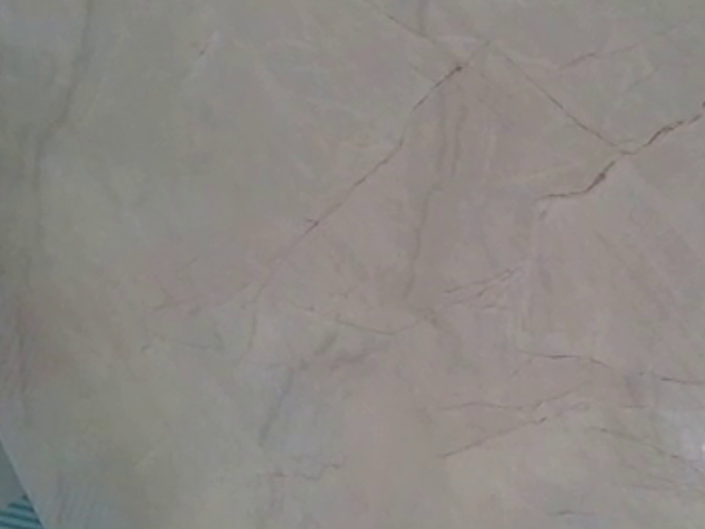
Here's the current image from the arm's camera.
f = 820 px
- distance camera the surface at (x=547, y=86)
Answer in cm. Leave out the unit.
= 21.8
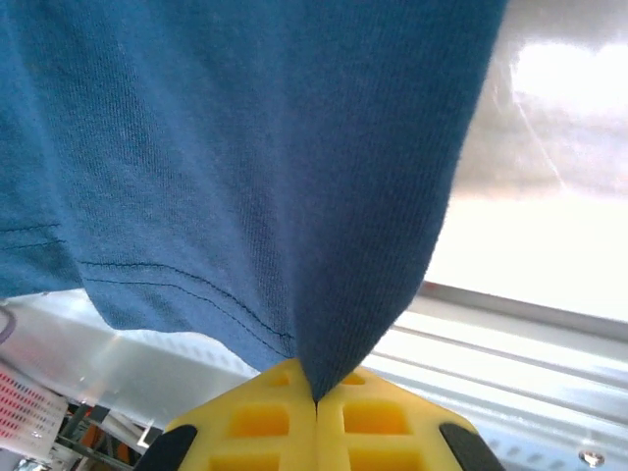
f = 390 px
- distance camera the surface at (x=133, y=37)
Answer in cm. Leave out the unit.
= 9.9
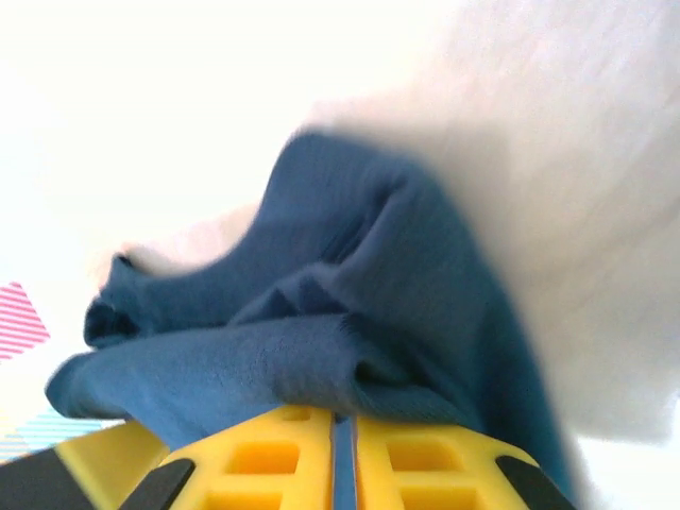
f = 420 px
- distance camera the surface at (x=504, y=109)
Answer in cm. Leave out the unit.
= 6.3
